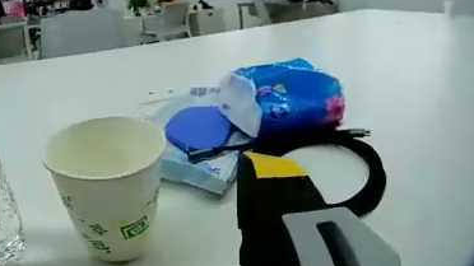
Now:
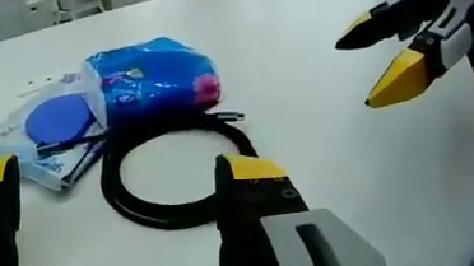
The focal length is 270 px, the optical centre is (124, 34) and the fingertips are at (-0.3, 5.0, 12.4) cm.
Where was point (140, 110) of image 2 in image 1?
[287, 122]
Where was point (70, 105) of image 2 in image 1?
[207, 115]
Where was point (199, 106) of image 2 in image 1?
[328, 124]
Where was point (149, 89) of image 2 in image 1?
[295, 104]
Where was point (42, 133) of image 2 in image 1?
[187, 139]
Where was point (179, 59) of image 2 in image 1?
[315, 79]
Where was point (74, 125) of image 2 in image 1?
[218, 134]
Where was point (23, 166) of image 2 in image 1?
[181, 168]
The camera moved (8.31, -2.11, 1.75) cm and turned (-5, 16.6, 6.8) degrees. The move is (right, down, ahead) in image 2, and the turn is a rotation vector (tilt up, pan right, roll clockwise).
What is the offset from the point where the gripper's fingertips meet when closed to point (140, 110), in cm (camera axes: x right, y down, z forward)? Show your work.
Match in image 1: (287, 122)
Lens distortion: too large to triangulate
Estimated depth ≈ 24.8 cm
Right of the camera ≈ 1.5 cm
Down from the camera ≈ 7.2 cm
From the fingertips = (right, down, depth) - fingertips = (1.5, 7.2, 24.8) - (-0.3, 5.0, 12.4) = (1.8, 2.2, 12.4) cm
Would closing now pinch that exact spot? no
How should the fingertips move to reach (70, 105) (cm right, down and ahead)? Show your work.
Match in image 1: (207, 115)
Lens distortion: too large to triangulate
Estimated depth ≈ 31.6 cm
Right of the camera ≈ -6.6 cm
Down from the camera ≈ 8.6 cm
From the fingertips = (right, down, depth) - fingertips = (-6.6, 8.6, 31.6) - (-0.3, 5.0, 12.4) = (-6.3, 3.6, 19.2) cm
Would closing now pinch that exact spot? no
